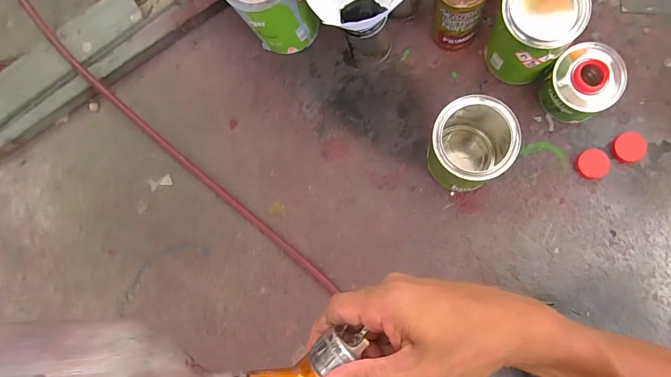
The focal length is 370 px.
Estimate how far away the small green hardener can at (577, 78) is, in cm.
55.6
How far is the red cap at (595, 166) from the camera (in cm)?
57.2
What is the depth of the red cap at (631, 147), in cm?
56.8
